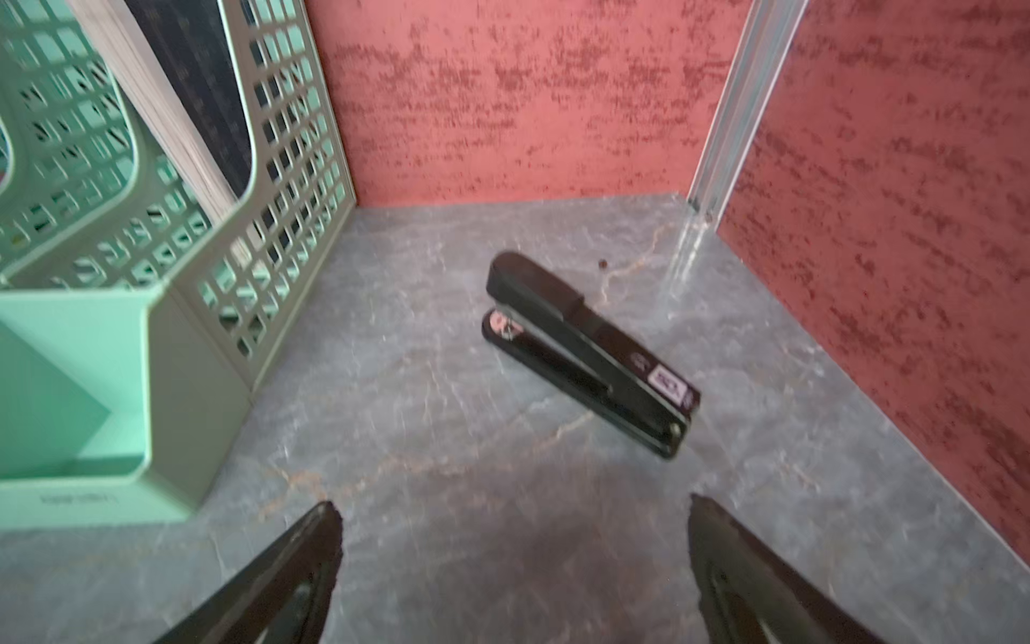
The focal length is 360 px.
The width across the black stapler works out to 2.0 in.
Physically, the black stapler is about 5.5 in in length.
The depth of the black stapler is 8.4 in.
